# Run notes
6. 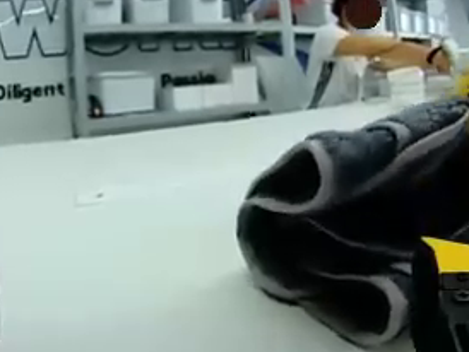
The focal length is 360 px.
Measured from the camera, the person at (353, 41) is 1.41 meters away.
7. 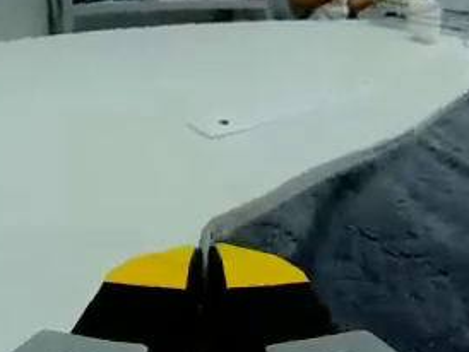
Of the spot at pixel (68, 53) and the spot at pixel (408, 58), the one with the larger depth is the spot at pixel (408, 58).
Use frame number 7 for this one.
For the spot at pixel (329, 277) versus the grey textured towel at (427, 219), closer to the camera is the spot at pixel (329, 277).
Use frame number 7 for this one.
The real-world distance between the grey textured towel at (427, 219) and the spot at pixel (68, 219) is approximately 0.24 meters.
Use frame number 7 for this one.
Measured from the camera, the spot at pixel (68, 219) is 0.21 meters away.
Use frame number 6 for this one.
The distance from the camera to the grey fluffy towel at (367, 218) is 0.17 meters.
